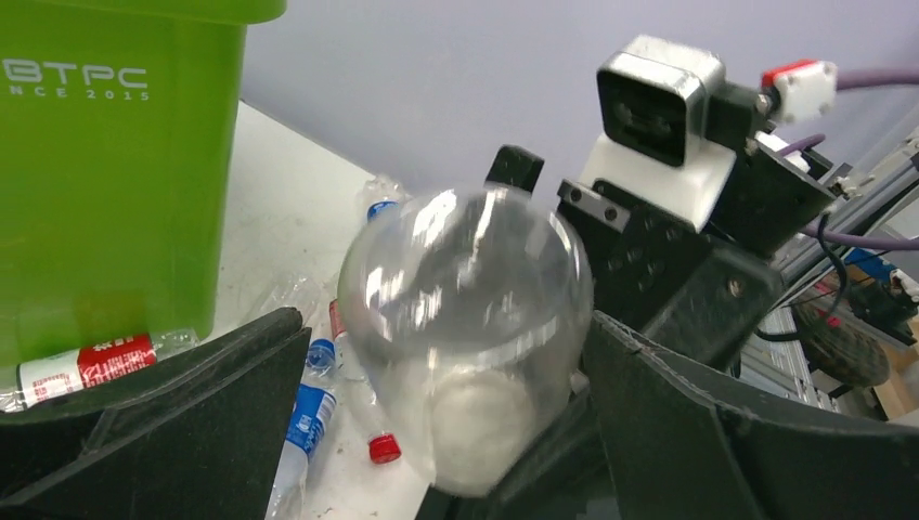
Of two statements, 'the bottle @ (x=314, y=405) is left of the centre' and 'the bottle @ (x=314, y=405) is right of the centre', which is true, the first or the second?
The first
In an unaltered print of this photo, which half, right or left, should you tell a friend to check for the bottle @ (x=314, y=405)?
Left
